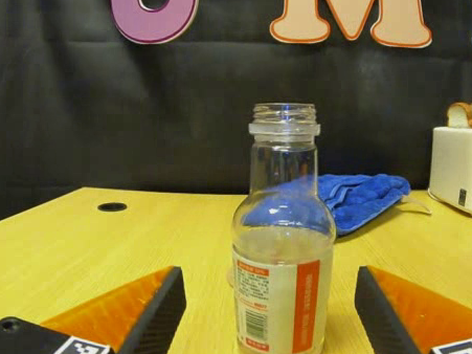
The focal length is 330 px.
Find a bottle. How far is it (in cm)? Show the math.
Position in the image: (281, 220)
Edge pixels: (233, 236), (335, 236)
Apparent size = 335 − 233 = 102 px
Physical size ≈ 5.3 cm
Depth = focal length × physical size / apparent size = 330 × 5.3 / 102 = 17.1 cm
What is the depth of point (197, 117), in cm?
65.1
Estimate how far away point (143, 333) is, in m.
0.08
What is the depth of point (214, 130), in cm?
65.3
